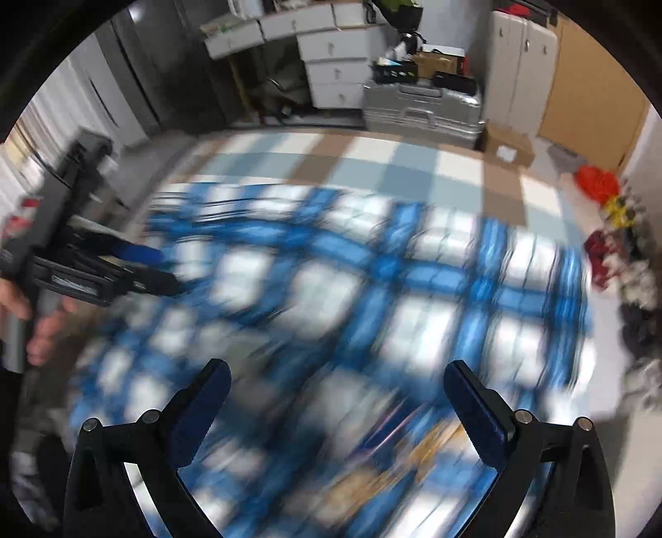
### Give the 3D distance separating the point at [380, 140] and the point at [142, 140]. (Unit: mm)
Looks like 2815 millimeters.

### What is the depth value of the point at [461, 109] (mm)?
684 millimeters from the camera.

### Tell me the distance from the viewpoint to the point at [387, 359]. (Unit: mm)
It's about 191 millimeters away.

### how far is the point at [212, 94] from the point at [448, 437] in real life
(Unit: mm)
Approximately 1912 millimeters.

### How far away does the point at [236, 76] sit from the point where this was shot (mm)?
1105 millimeters, roughly.

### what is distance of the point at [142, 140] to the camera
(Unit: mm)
Around 1733 millimeters.

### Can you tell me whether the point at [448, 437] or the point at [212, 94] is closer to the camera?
Closer: the point at [448, 437]

